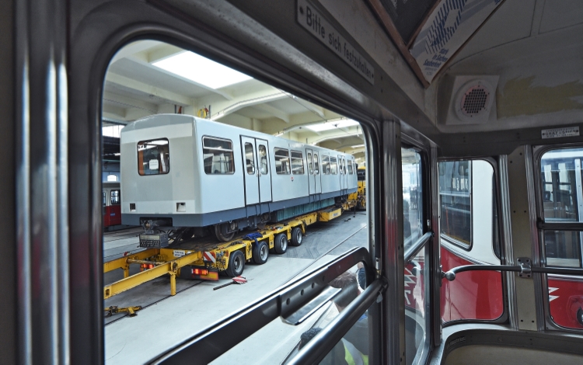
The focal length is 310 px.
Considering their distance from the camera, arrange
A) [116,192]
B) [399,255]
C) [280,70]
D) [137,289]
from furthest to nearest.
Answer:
[116,192] > [137,289] > [399,255] > [280,70]

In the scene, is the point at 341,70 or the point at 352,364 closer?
the point at 341,70

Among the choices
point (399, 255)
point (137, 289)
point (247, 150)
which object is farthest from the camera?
point (247, 150)

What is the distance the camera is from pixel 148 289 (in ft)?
18.7

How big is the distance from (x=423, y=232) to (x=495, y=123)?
42.0 inches

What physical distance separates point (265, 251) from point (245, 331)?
6723 mm

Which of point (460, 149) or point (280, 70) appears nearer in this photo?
point (280, 70)

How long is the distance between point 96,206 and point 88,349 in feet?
0.62

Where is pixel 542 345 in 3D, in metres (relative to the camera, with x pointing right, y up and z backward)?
(2.09, -1.35, -2.54)

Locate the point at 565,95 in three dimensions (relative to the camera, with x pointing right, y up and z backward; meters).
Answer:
(2.04, 0.65, -2.29)

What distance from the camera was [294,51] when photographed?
738mm

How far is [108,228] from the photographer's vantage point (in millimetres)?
10586

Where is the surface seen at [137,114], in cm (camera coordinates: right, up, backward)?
(-319, 141, -637)

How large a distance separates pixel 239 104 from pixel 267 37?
7236 millimetres

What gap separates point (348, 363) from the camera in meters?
1.67

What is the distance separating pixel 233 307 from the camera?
14.7ft

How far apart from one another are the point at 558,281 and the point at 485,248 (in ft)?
2.23

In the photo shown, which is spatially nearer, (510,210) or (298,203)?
(510,210)

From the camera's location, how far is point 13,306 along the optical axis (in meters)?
0.33

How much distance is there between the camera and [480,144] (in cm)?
258

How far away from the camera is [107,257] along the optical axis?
21.5ft

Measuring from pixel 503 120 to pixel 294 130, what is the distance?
1064 centimetres

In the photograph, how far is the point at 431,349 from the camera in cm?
236
